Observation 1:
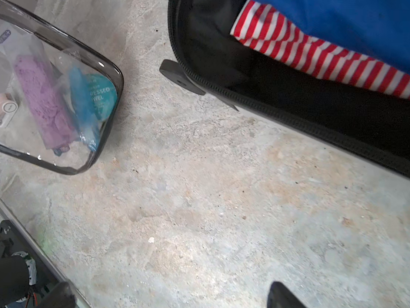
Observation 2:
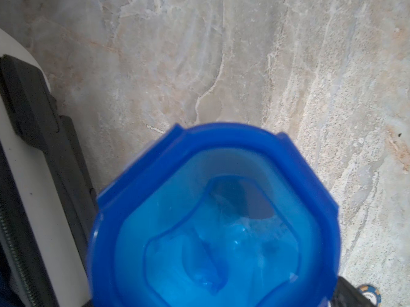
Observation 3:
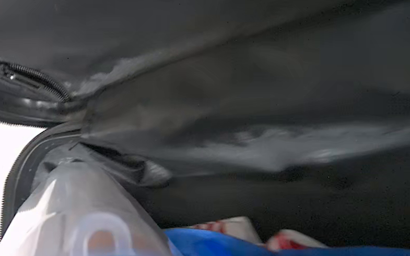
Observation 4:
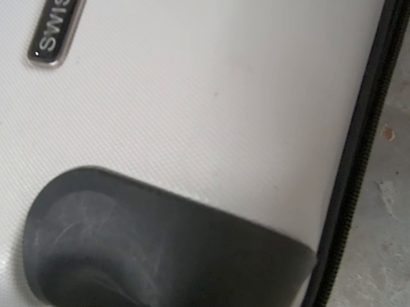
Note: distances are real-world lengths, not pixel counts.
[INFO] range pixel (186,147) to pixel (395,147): 23 cm
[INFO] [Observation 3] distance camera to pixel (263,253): 21 cm
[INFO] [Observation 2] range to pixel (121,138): 21 cm
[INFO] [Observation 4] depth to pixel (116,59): 11 cm
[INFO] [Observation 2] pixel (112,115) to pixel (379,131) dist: 28 cm
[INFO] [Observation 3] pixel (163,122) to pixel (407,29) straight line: 11 cm
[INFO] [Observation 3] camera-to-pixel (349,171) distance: 24 cm
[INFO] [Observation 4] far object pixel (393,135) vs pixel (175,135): Pixel (393,135)
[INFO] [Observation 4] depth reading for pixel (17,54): 12 cm
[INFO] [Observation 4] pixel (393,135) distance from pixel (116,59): 24 cm
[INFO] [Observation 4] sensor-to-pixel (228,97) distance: 10 cm
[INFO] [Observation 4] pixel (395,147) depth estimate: 29 cm
